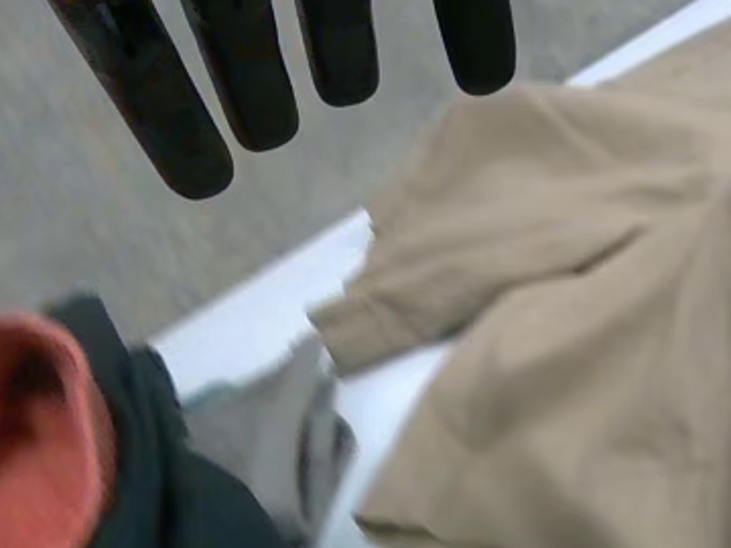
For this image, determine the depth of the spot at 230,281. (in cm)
Somewhere near 68.7 cm.
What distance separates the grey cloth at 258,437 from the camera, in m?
Approximately 0.356 m.
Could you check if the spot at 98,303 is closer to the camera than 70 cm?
yes
